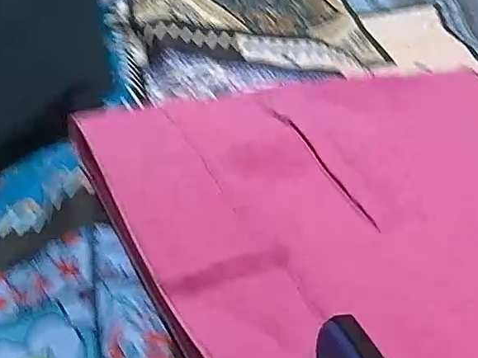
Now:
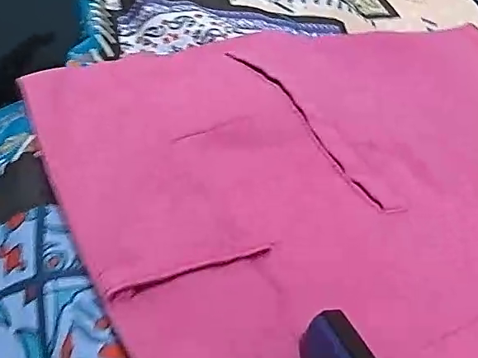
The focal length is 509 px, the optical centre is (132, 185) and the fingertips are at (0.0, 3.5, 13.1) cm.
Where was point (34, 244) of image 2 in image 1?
[87, 256]
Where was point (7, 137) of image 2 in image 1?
[52, 172]
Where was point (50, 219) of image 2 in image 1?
[101, 235]
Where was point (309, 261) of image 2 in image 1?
[320, 271]
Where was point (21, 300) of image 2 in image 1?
[76, 300]
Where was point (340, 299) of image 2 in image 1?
[347, 304]
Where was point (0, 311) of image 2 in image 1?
[59, 309]
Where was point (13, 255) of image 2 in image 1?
[70, 266]
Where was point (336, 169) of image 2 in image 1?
[343, 196]
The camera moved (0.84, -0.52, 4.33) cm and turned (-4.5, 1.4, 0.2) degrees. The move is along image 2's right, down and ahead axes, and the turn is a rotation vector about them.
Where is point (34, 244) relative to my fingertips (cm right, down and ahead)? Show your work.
Same point in image 1: (87, 256)
Lens distortion: small
Without the rotation = (87, 256) rotated by (4.5, -1.4, -0.2) degrees = (75, 216)
Shift in x = 75 - 34 = 41 px
Pixels from centre = 75 - 132 = -57 px
Depth = (focal length * move right - pixels from centre * move ahead) / shift = (509 * 0.84 - (-57) * 4.33) / 41 = (427.56 - (-246.81)) / 41 = 674.37 / 41 = 16.4 cm
Right of the camera = (x - centre x) * depth / focal length = (34 - 132) * 16.4 / 509 = -3.2 cm
Down from the camera = (y - centre y) * depth / focal length = (244 - 185) * 16.4 / 509 = 1.9 cm
From the fingertips = (right, down, depth) - fingertips = (-3.2, 1.9, 16.4) - (0.0, 3.5, 13.1) = (-3.2, -1.6, 3.3) cm
Between the fingers? no
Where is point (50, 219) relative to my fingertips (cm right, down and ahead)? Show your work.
Same point in image 1: (101, 235)
Lens distortion: small
Without the rotation = (101, 235) rotated by (4.5, -1.4, -0.2) degrees = (89, 195)
Shift in x = 89 - 50 = 39 px
Pixels from centre = 89 - 132 = -43 px
Depth = (focal length * move right - pixels from centre * move ahead) / shift = (509 * 0.84 - (-43) * 4.33) / 39 = (427.56 - (-186.19)) / 39 = 613.75 / 39 = 15.7 cm
Right of the camera = (x - centre x) * depth / focal length = (50 - 132) * 15.7 / 509 = -2.5 cm
Down from the camera = (y - centre y) * depth / focal length = (219 - 185) * 15.7 / 509 = 1.0 cm
From the fingertips = (right, down, depth) - fingertips = (-2.5, 1.0, 15.7) - (0.0, 3.5, 13.1) = (-2.5, -2.5, 2.6) cm
Between the fingers? no
